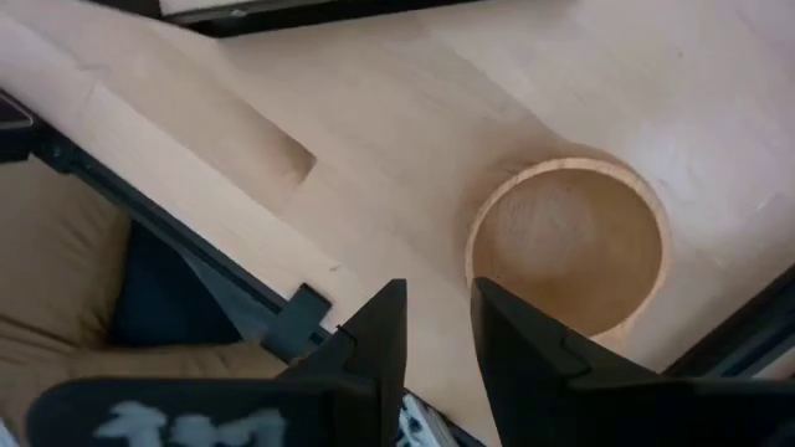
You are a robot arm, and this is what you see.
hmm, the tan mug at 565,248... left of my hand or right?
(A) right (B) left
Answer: A
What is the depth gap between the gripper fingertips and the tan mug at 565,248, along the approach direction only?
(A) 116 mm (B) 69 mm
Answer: A
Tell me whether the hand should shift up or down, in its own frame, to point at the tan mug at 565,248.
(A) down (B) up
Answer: A
